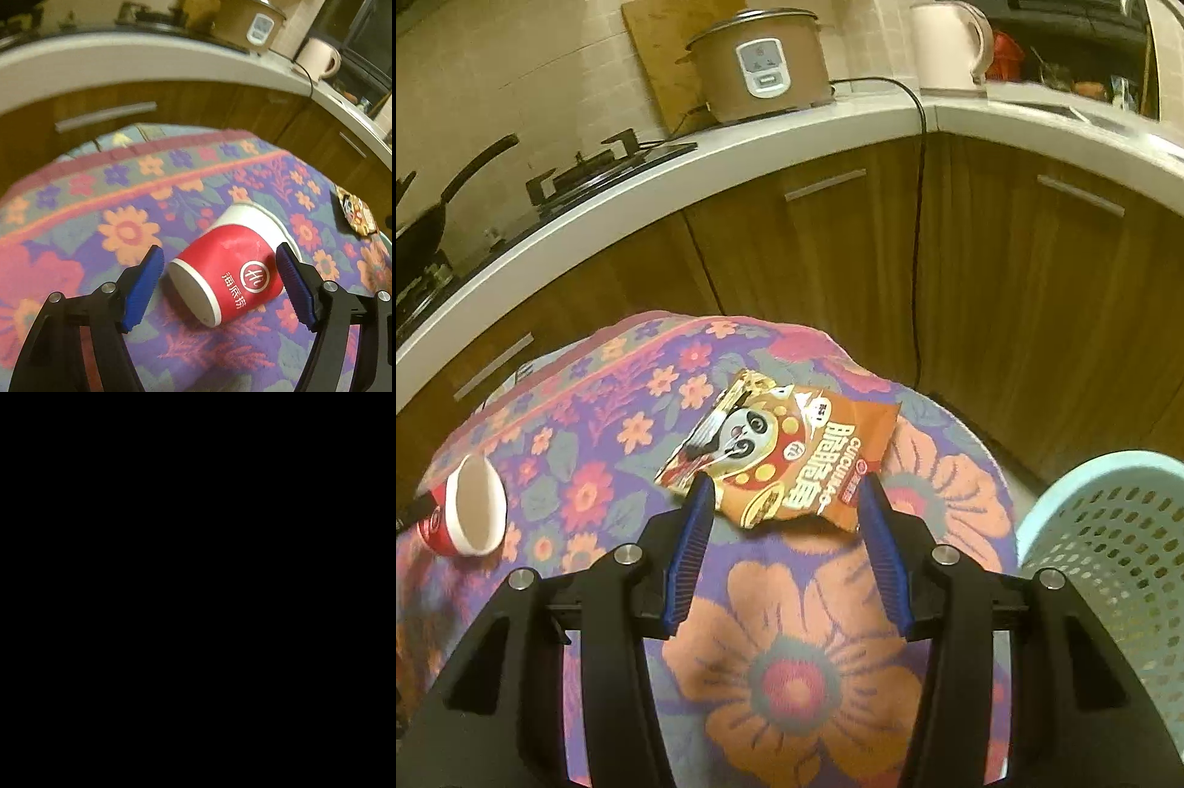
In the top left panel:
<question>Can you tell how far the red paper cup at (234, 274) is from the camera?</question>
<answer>The depth is 104 mm.</answer>
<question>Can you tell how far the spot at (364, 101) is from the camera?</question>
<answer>The depth is 809 mm.</answer>
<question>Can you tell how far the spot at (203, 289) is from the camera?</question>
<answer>The depth is 93 mm.</answer>
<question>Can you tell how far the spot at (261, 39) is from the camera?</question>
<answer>The depth is 532 mm.</answer>
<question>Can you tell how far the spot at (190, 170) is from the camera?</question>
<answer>The depth is 220 mm.</answer>
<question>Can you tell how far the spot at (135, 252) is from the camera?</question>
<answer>The depth is 148 mm.</answer>
